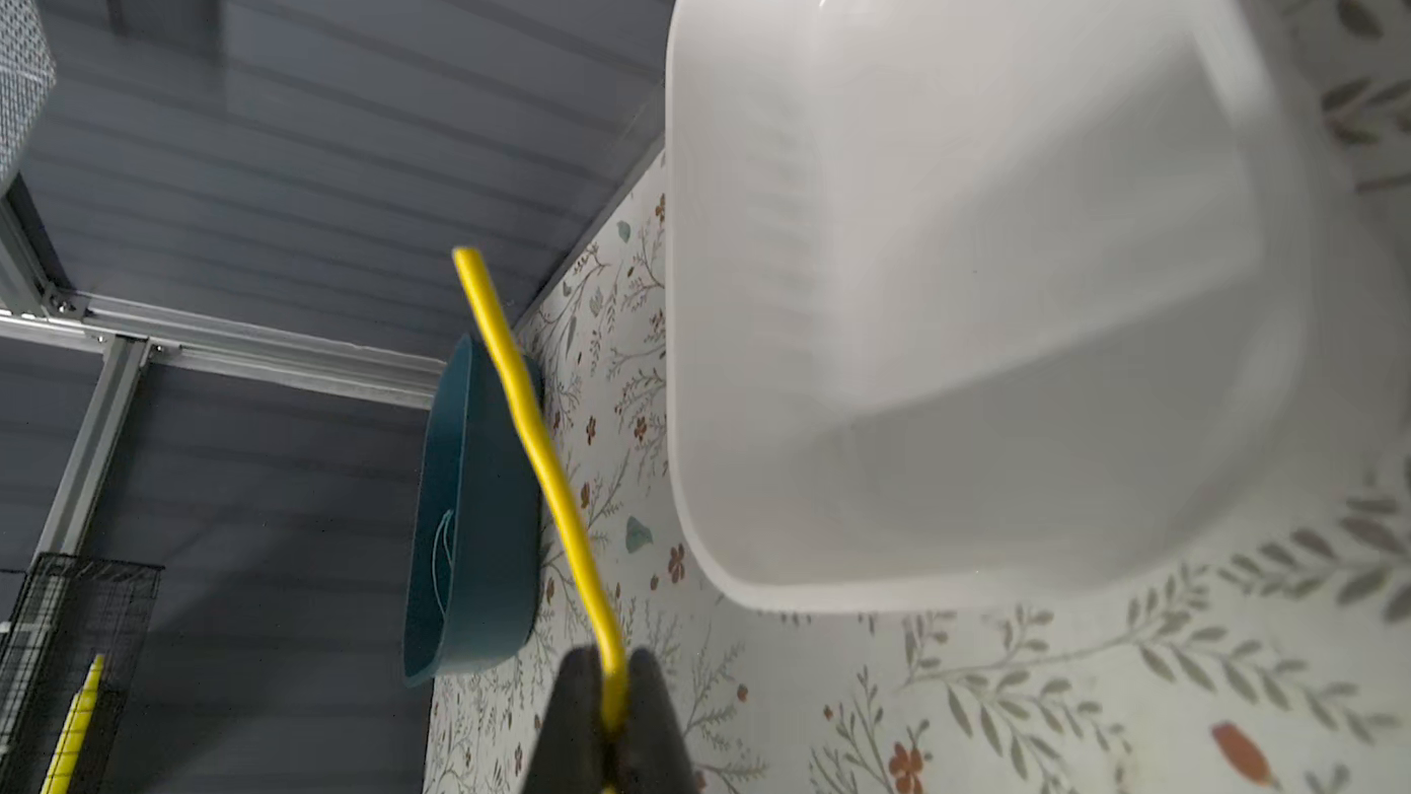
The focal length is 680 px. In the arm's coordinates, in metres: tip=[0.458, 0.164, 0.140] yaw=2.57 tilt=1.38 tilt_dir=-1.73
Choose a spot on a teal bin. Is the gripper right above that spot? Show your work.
Teal bin: pixel (476, 535)
Where the gripper would land: (1169, 734)
Error right in the image ~ -0.364 m
Error up in the image ~ 0.148 m
Image right, in the arm's axes = (cos(yaw), sin(yaw)) = (cos(2.57), sin(2.57)) = (-0.841, 0.541)
Image up, in the arm's axes = (-sin(yaw), cos(yaw)) = (-0.541, -0.841)
Move = error right * image right + error up * image up = -0.364 * (-0.841, 0.541) + 0.148 * (-0.541, -0.841) = (0.226, -0.321) m
New position = tip + move = (0.458, 0.164) + (0.226, -0.321) = (0.684, -0.157) m
Length of the move = sqrt(0.226**2 + (-0.321)**2) = 0.393 m
Lined up (within 0.02 m)? 0.393 >= 0.02, so no
